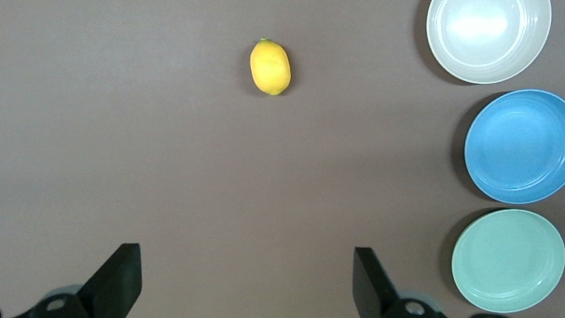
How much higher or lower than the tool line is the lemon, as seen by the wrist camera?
120 millimeters up.

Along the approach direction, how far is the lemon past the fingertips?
407 millimeters.

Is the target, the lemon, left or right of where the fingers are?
Right.

